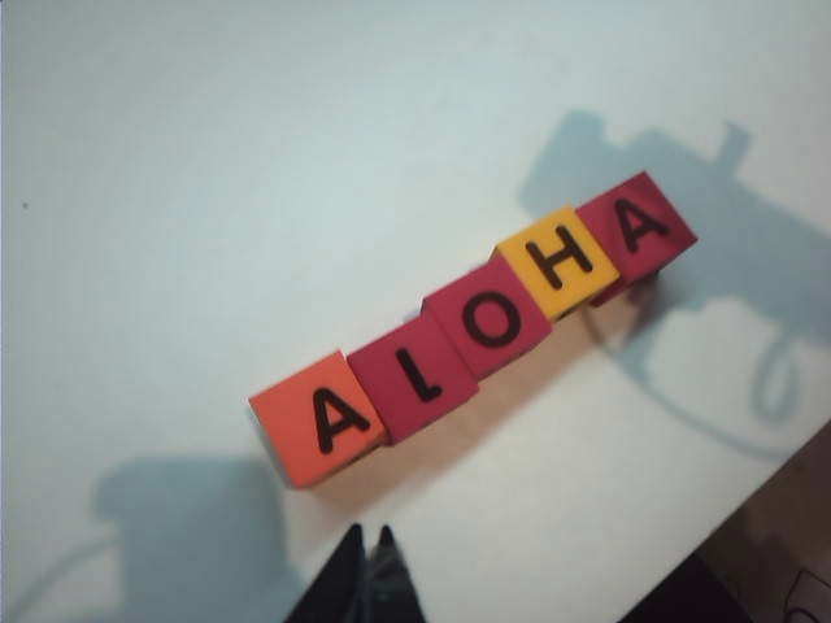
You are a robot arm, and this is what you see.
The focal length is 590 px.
9 cm of clearance, enough for the block at pixel (318, 418)? Return a boolean. true
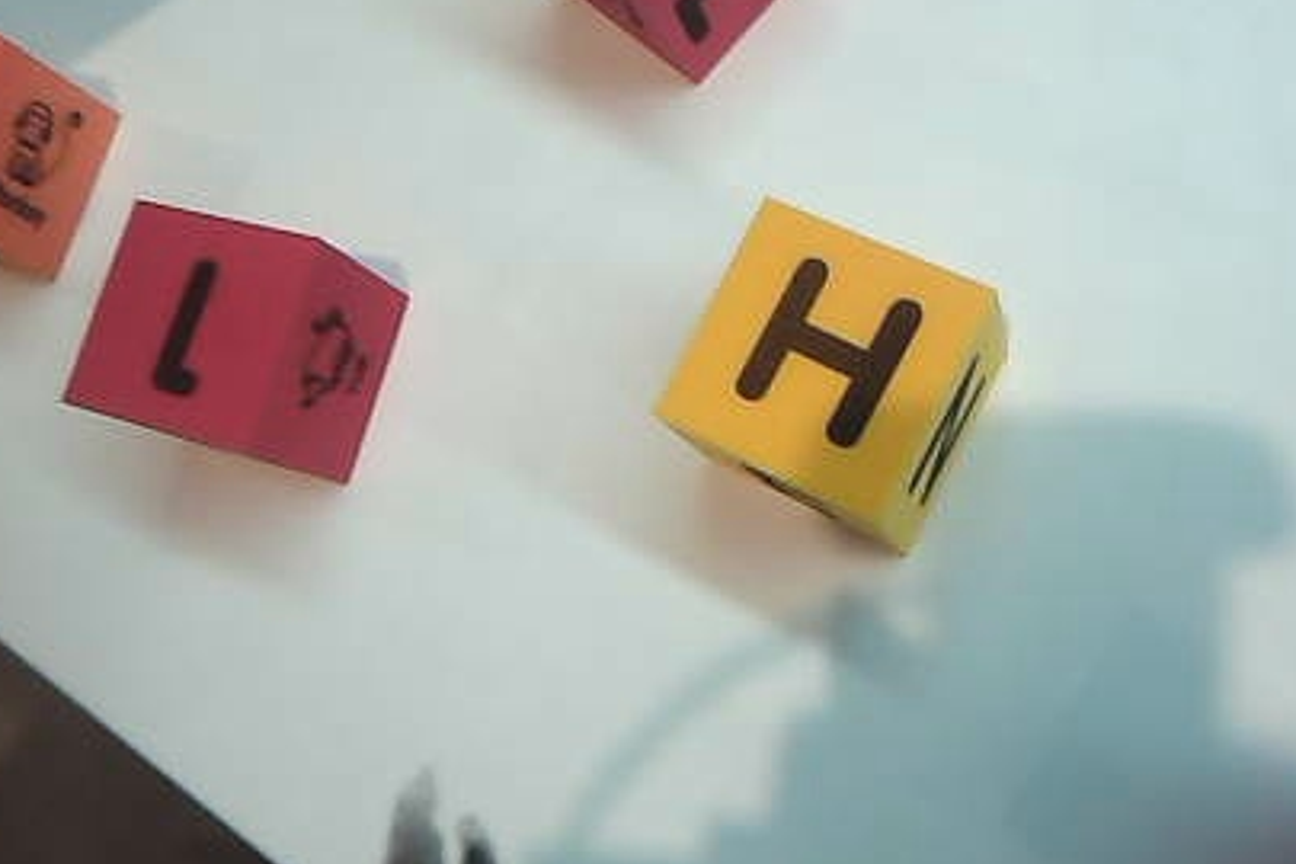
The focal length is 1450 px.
20 cm of clearance, enough for the crimson block at pixel (241, 337)? Return a boolean. true
